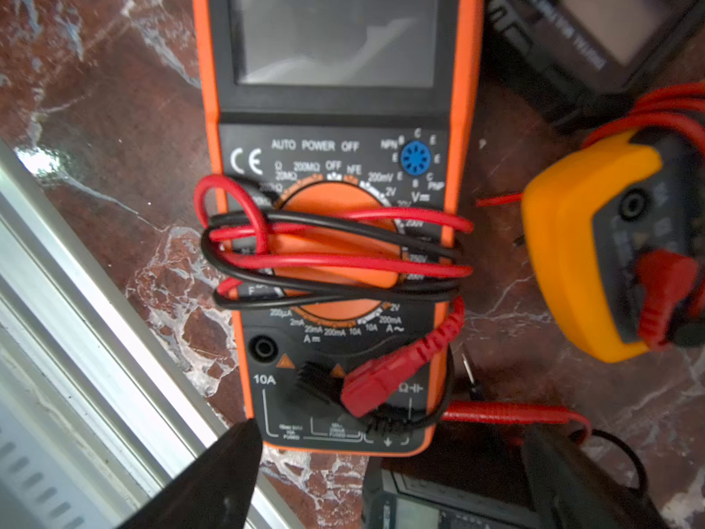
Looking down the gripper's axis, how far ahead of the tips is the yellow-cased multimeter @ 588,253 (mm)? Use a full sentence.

The fingertips would draw level with the yellow-cased multimeter @ 588,253 after a forward move of 17 mm.

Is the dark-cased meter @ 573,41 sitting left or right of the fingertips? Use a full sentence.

In this image, the dark-cased meter @ 573,41 sits on the gripper's right.

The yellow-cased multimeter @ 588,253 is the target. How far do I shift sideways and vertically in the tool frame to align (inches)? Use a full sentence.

The alignment correction needed for the yellow-cased multimeter @ 588,253 in gripper coordinates is 2.2 in right and 2.0 in up.

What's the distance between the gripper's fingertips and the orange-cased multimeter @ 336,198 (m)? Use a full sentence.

The orange-cased multimeter @ 336,198 is located 0.071 m from the end effector's fingertips.

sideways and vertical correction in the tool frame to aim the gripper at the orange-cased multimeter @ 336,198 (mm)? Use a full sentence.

The alignment correction needed for the orange-cased multimeter @ 336,198 in the end effector's frame is 17 mm left and 64 mm up.

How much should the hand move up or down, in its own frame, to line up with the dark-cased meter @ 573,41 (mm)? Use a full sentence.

The gripper's vertical error to the dark-cased meter @ 573,41, expressed in its own frame, is 103 mm up.

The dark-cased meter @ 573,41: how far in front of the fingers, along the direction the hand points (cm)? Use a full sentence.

Along where the gripper points, the separation between its tips and the dark-cased meter @ 573,41 is 4.9 cm.

